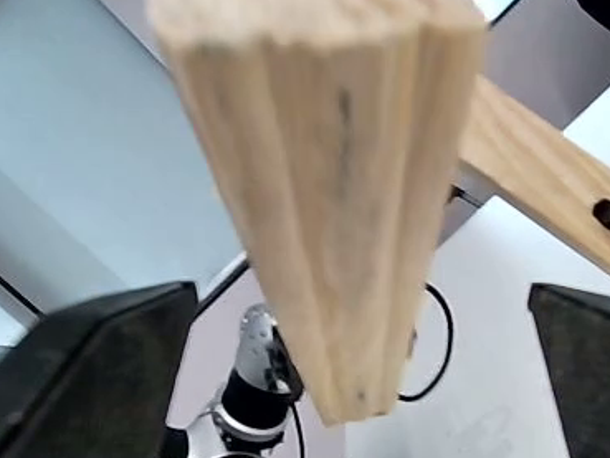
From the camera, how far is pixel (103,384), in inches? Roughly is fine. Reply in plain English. Looking through the camera, pixel (103,384) is about 3 in away.
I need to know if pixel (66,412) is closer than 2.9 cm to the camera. no
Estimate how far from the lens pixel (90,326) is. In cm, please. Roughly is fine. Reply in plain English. Relative to the camera, pixel (90,326) sits at a depth of 7 cm.
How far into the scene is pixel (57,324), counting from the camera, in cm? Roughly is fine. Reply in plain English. The range from the camera to pixel (57,324) is 7 cm.
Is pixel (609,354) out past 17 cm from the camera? no
